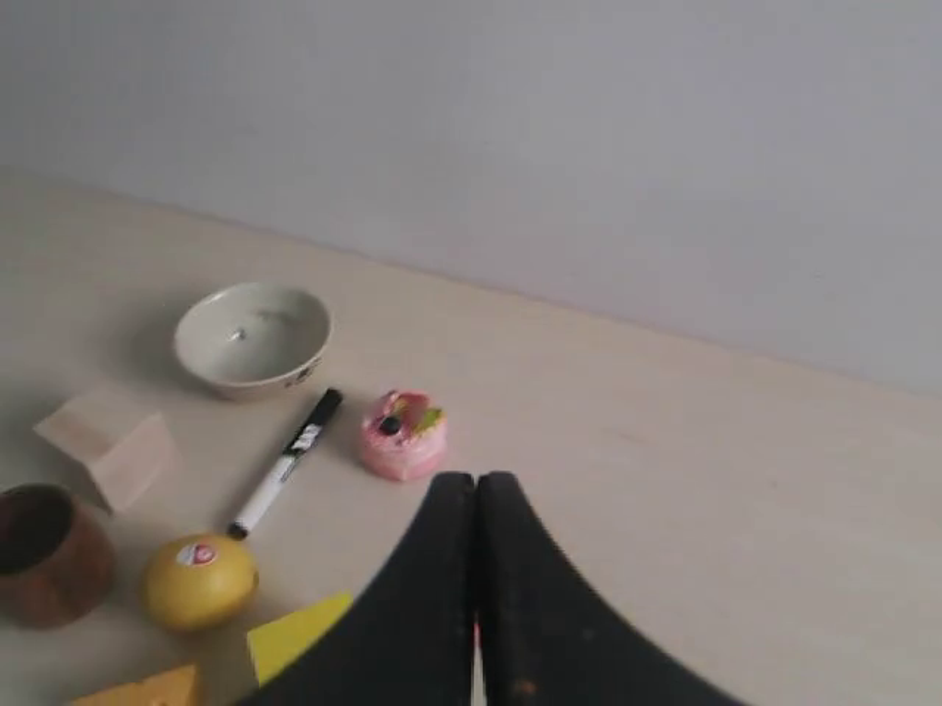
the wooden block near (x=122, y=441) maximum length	8 cm.
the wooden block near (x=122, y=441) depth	51 cm.
